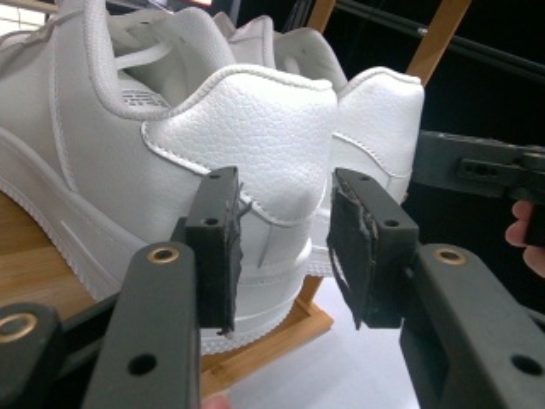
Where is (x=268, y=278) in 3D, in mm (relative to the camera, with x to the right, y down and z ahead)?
(-2, 29, 146)

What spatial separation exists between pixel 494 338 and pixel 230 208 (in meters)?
0.06

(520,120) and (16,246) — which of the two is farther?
(520,120)

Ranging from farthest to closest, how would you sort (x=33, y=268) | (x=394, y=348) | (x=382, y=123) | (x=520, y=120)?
1. (x=520, y=120)
2. (x=394, y=348)
3. (x=382, y=123)
4. (x=33, y=268)

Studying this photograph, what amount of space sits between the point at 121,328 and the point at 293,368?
36.0 centimetres

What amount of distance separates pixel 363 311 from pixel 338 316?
403 millimetres

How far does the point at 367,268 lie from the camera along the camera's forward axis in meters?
0.09

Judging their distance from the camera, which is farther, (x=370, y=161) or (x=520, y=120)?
(x=520, y=120)

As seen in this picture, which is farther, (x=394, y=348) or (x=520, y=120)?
(x=520, y=120)

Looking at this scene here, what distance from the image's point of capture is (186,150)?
4.80 inches

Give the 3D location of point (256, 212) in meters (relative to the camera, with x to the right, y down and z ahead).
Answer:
(-0.006, 0.003, 0.132)

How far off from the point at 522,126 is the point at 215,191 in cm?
117.8

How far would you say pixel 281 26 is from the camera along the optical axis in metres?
1.45

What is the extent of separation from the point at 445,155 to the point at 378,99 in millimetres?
55

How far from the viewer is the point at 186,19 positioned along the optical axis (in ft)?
0.57

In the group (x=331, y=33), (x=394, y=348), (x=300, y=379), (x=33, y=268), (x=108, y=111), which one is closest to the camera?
(x=108, y=111)

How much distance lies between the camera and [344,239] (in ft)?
0.34

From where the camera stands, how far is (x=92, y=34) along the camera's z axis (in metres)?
0.13

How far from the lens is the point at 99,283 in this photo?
14.3 centimetres

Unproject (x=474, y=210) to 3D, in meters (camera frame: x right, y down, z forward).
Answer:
(0.578, 0.017, 1.072)

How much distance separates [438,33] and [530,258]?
19.8 centimetres

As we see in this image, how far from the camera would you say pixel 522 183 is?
0.19 m

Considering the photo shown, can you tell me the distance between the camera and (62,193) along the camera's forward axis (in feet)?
0.47
